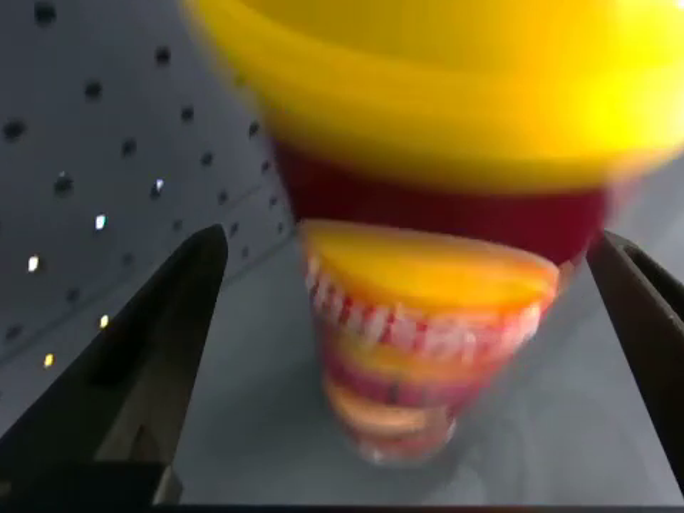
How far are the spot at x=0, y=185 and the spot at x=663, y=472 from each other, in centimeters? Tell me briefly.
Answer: Around 29.2 centimeters, point to point.
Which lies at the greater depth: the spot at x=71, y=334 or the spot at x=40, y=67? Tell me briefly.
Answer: The more distant is the spot at x=71, y=334.
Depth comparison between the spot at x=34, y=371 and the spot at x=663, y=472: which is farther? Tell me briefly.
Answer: The spot at x=34, y=371 sits farther back.
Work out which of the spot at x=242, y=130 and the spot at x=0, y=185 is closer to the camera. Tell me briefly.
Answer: The spot at x=0, y=185 is nearer.
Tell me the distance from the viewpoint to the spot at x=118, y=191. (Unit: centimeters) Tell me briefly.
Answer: I'd estimate 20.7 centimeters.
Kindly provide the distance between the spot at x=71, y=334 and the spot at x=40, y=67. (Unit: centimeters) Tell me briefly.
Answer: I get 12.9 centimeters.
